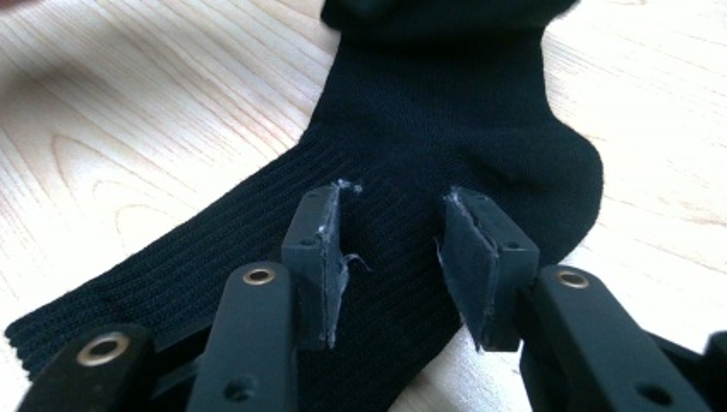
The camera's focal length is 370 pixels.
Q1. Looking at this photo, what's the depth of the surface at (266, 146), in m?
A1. Maybe 0.134 meters.

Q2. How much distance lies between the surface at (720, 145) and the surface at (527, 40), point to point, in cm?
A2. Best guess: 7.8 centimeters.

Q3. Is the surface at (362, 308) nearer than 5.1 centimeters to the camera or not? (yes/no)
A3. no

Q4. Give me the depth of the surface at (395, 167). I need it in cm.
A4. Maybe 10.8 centimeters.

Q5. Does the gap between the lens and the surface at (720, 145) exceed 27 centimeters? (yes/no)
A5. no

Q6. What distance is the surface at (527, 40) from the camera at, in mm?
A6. That's 150 millimeters.

